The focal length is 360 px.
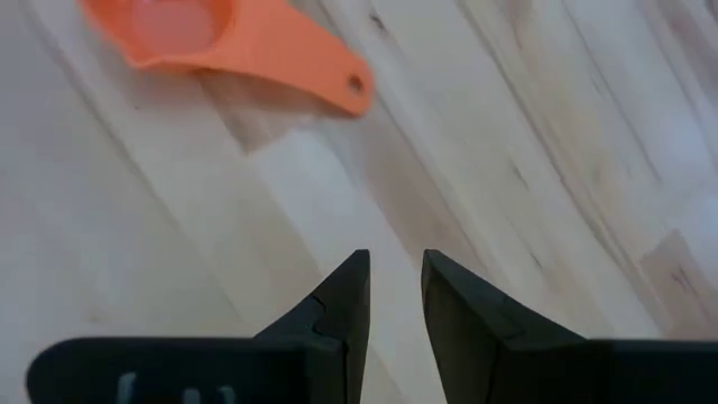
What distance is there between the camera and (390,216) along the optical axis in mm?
196

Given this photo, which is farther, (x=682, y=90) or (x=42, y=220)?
(x=682, y=90)

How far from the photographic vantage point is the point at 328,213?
0.614 ft

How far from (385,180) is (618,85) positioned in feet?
0.61

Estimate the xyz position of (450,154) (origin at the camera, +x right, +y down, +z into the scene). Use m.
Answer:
(0.050, -0.029, 0.209)

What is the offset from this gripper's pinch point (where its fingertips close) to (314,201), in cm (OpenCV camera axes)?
(-3.6, -2.0, 7.7)

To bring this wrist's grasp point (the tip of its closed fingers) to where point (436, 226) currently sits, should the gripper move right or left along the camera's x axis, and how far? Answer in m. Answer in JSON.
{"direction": "right", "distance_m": 0.030}

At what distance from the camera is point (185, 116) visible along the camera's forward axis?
0.17m

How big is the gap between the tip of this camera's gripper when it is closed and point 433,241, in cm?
9.7

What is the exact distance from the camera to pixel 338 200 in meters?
0.19

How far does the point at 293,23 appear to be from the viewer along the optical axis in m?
0.17

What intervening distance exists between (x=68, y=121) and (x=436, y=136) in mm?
180

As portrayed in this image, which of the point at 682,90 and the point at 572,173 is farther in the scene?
the point at 682,90

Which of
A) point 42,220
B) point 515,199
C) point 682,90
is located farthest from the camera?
point 682,90

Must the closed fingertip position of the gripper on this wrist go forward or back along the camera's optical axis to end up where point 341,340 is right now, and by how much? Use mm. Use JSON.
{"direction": "back", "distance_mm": 51}

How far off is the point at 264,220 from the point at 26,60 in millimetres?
123

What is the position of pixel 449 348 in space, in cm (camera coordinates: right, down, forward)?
(1.9, 3.2, 8.0)

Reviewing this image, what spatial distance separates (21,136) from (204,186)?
0.08 metres

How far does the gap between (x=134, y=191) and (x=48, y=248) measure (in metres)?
0.04

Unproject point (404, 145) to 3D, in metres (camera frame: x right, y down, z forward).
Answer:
(0.022, -0.033, 0.202)

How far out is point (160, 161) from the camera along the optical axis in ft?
0.55

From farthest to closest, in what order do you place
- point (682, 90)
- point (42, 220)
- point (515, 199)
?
point (682, 90) > point (515, 199) > point (42, 220)

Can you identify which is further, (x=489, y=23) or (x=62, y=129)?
(x=489, y=23)

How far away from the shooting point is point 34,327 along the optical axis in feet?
0.49

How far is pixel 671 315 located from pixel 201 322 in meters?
0.30

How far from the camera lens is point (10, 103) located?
153 mm

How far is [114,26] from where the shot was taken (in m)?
0.15
